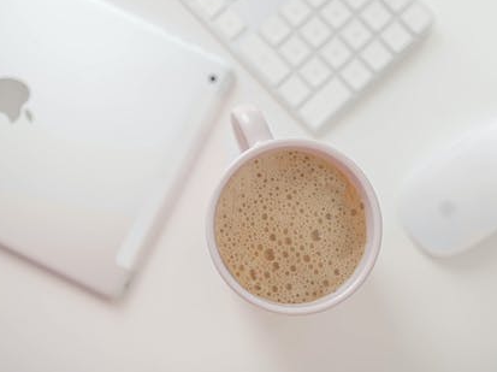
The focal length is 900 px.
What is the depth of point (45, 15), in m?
0.573
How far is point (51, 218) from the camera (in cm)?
56.6
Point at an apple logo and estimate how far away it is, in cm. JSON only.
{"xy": [7, 98], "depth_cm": 57.0}
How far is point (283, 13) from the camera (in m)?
0.575
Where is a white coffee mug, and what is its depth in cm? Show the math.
Position in the image: (261, 145)
Edge pixels: (242, 106), (343, 299)
Apparent size = sqrt((343 - 242)**2 + (299 - 106)**2) = 218 px
True size ~ 12.3 cm
Depth = focal length * true size / apparent size = 900 * 12.3 / 218 = 50.8 cm
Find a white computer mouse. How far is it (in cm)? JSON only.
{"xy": [478, 184], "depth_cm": 57.3}
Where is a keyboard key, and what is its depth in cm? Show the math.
Position in the image: (325, 104)
Edge pixels: (306, 122), (345, 86)
Apparent size = sqrt((345 - 306)**2 + (122 - 86)**2) = 53 px
True size ~ 3.4 cm
Depth = focal length * true size / apparent size = 900 * 3.4 / 53 = 57.7 cm
